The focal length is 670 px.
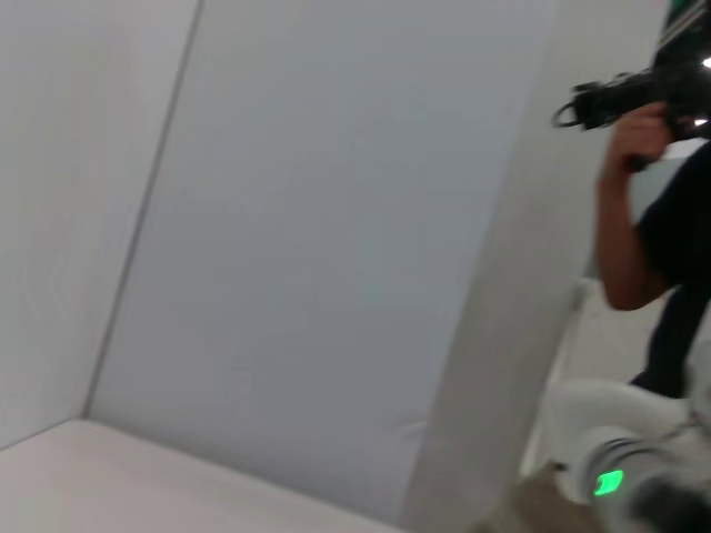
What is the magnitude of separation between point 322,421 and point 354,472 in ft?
0.24

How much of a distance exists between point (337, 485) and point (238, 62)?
1.671ft

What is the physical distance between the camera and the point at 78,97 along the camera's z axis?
0.61m

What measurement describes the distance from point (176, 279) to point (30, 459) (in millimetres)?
242

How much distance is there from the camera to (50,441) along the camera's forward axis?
28.05 inches

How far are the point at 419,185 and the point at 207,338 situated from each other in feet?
1.01

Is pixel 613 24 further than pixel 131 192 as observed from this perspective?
Yes

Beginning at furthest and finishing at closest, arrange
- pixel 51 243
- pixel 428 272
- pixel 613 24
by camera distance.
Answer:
pixel 613 24, pixel 428 272, pixel 51 243

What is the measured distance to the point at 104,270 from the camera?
0.75 meters

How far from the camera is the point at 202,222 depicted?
2.593 ft

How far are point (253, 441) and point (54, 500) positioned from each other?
0.25 m

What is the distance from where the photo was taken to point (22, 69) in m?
0.53

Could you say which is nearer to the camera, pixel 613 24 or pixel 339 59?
pixel 339 59

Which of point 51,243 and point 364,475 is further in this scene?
point 364,475

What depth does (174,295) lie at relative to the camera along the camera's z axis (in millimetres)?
796

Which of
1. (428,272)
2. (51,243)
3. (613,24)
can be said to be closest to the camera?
(51,243)

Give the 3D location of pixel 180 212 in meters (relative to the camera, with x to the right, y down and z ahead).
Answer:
(-0.195, -0.066, 0.789)

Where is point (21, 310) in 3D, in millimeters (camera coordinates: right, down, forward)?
(-298, 37, 624)

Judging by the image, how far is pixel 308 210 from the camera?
0.79 meters

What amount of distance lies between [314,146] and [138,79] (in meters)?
0.20

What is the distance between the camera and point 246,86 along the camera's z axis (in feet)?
2.56

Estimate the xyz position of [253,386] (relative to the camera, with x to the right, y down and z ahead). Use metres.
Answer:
(-0.112, 0.140, 0.803)

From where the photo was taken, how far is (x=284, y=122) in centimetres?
78.3
